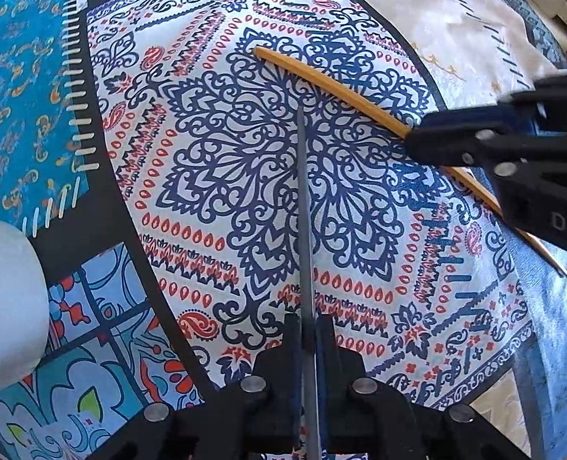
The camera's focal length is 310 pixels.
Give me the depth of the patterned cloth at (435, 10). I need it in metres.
0.166 metres.
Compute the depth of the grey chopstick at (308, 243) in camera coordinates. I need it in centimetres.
13.0 centimetres.
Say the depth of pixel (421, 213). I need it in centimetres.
14.0 centimetres.
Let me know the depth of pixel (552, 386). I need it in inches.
5.2 inches.
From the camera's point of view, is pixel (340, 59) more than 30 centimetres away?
No.
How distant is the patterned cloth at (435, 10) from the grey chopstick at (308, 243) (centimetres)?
19.8 centimetres.
